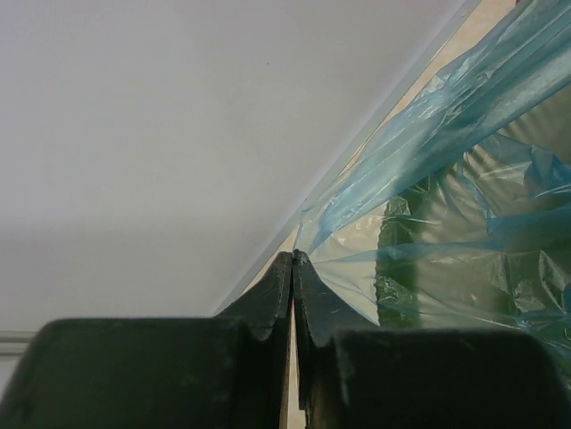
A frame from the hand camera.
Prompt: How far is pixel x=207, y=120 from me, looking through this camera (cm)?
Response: Depth: 45.5 centimeters.

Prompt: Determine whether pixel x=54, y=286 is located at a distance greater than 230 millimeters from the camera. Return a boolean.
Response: true

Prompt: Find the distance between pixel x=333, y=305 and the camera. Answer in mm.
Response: Around 88 millimeters.

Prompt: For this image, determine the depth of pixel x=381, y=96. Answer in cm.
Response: I'd estimate 54.0 centimeters.

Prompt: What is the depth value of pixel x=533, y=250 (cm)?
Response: The depth is 31.4 centimeters.

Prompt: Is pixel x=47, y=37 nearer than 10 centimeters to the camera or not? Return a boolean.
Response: false

